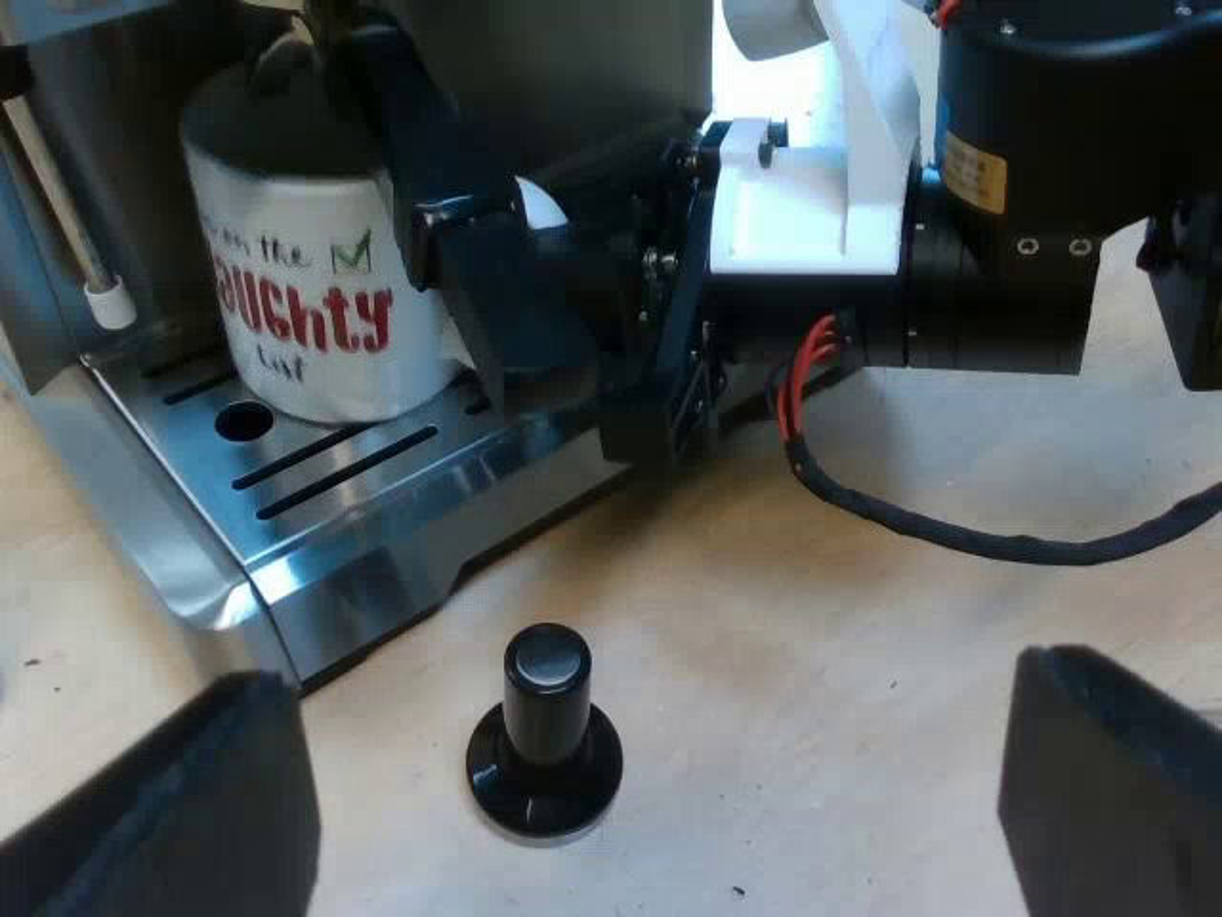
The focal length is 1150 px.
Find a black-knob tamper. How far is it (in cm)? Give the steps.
Location: (545, 755)
Edges: (466, 758), (601, 713)
Span in pixels = √((601 − 466)² + (758 − 713)²) = 142 px
Real span ≈ 4.6 cm
Depth = focal length × real span / span in pixels = 1150 × 4.6 / 142 = 37.3 cm
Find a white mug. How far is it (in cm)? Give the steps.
Location: (337, 342)
Edges: (218, 75), (379, 419)
Span in pixels = √((379 − 218)² + (419 − 75)²) = 380 px
Real span ≈ 11.5 cm
Depth = focal length × real span / span in pixels = 1150 × 11.5 / 380 = 34.8 cm
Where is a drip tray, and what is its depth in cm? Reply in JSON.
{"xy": [354, 524], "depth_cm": 36.7}
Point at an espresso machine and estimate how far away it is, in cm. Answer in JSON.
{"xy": [291, 539], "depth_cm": 36.0}
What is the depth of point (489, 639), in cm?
40.7
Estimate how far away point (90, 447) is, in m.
0.39
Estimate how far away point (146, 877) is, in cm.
8.5
